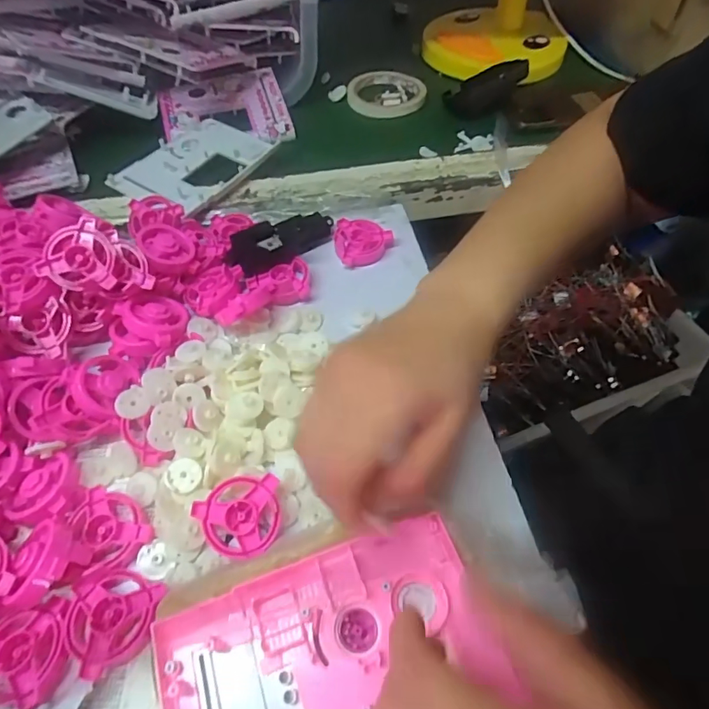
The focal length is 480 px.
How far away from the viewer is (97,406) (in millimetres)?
336

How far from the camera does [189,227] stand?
0.440 metres

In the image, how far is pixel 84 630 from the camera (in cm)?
26.9

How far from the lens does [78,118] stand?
54.0 centimetres

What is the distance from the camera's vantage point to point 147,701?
0.258m

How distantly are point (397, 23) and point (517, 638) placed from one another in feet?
2.711

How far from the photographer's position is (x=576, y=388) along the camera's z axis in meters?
0.683

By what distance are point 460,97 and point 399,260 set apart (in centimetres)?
28.9

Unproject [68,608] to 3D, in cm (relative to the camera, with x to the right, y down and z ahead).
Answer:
(-16.6, 14.7, 27.7)

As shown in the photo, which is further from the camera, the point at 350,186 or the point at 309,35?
the point at 309,35

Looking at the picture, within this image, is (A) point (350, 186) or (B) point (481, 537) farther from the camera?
(A) point (350, 186)

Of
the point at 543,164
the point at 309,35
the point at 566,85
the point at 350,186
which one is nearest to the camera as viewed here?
the point at 543,164

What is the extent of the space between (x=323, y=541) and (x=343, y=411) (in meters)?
0.098

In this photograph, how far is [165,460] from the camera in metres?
0.332

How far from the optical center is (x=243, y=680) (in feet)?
0.799

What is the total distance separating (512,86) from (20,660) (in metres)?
0.715

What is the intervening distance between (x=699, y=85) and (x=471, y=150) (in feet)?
0.916

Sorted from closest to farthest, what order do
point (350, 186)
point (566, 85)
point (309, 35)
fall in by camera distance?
1. point (350, 186)
2. point (309, 35)
3. point (566, 85)

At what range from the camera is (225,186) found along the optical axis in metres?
0.476

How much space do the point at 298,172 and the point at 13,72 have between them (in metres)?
0.305

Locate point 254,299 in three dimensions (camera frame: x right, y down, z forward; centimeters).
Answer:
(-7.9, -4.4, 37.9)

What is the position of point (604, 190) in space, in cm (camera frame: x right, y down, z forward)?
(17.0, -11.2, 32.9)
